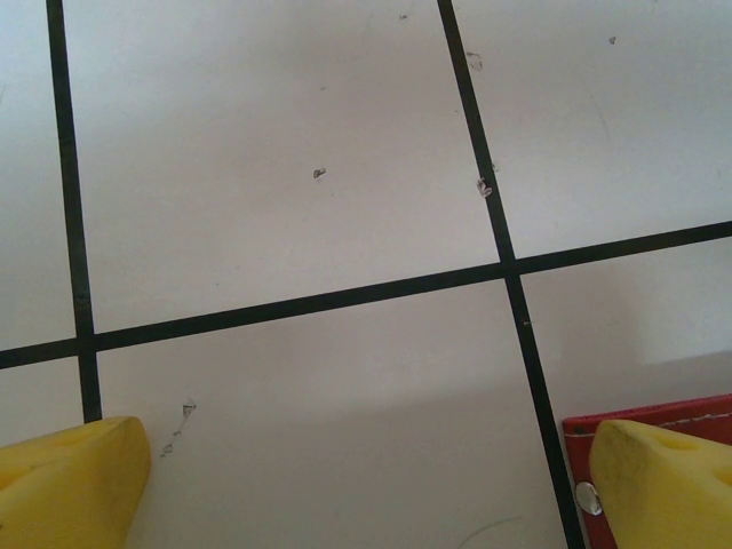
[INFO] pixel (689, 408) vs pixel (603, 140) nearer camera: Pixel (689, 408).
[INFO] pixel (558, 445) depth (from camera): 10.4 cm.
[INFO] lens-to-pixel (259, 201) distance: 10.9 cm.
